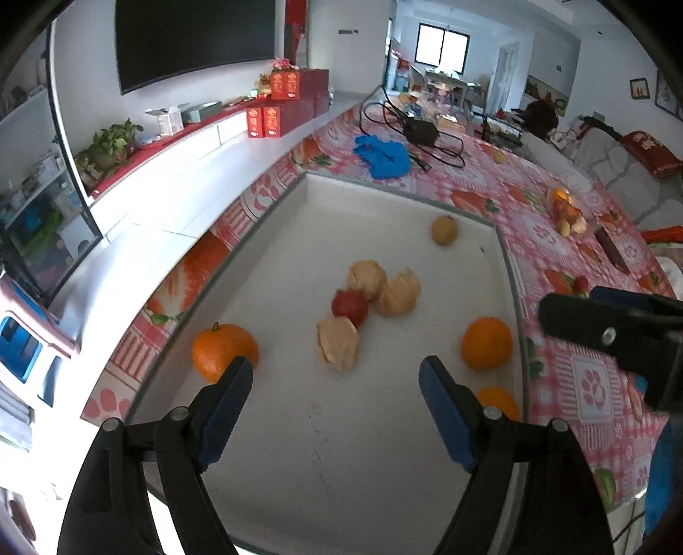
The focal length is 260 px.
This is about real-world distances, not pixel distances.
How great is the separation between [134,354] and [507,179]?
61.0 centimetres

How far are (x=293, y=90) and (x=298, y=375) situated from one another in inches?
100.55

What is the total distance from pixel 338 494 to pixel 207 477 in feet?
0.238

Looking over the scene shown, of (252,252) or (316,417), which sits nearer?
(316,417)

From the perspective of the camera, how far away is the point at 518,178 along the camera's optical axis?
43.2 cm

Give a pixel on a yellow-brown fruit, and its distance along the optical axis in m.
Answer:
[444,231], 0.232 m

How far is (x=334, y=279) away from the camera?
20.4 centimetres

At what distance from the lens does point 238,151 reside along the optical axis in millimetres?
1697

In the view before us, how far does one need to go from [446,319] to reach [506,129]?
1.123m

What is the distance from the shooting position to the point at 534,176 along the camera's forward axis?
47.0cm

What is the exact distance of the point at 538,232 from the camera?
294 mm

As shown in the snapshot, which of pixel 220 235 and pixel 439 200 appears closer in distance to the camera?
pixel 220 235

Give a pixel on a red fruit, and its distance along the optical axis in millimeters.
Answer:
(350, 308), 164 millimeters

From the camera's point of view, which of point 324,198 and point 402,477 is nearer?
point 402,477

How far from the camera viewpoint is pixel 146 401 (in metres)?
0.106

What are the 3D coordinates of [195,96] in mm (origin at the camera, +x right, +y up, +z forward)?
(-1082, 1509, 1392)

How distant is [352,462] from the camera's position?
120 millimetres

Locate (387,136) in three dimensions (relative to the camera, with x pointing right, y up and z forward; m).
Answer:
(0.109, 0.321, 0.468)

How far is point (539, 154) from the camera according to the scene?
56.02 inches
